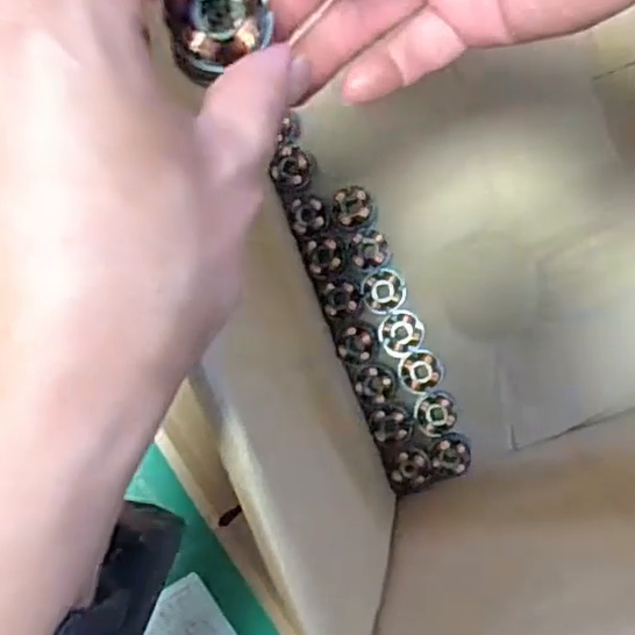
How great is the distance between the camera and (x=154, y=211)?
160mm

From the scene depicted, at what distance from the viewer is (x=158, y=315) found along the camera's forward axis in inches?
6.32

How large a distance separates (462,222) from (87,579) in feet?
1.29

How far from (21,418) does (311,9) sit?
0.582ft

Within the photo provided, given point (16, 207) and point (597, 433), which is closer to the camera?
point (16, 207)

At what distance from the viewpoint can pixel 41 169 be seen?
0.15 metres

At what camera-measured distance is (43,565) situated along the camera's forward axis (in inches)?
5.90

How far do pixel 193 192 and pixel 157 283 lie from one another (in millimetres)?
22

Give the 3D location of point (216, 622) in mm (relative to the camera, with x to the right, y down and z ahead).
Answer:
(-63, 190, 436)

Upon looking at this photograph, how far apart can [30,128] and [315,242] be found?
13.64 inches

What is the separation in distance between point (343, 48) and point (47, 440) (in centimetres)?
17.7

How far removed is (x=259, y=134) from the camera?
0.633 feet

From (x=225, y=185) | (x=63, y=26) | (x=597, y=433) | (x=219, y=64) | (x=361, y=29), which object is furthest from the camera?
(x=597, y=433)

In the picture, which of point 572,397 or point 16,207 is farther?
point 572,397

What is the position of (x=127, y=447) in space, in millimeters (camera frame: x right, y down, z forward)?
(-43, 29, 163)

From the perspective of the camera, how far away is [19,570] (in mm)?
146

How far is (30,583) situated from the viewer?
0.15 m

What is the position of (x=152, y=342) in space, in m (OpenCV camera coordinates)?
(-0.036, 0.006, 0.160)

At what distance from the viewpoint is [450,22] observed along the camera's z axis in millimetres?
257

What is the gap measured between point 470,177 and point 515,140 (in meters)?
0.04

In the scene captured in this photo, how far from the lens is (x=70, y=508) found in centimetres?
15.3

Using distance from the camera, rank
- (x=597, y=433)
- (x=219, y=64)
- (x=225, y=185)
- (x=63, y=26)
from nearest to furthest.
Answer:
(x=63, y=26), (x=225, y=185), (x=219, y=64), (x=597, y=433)
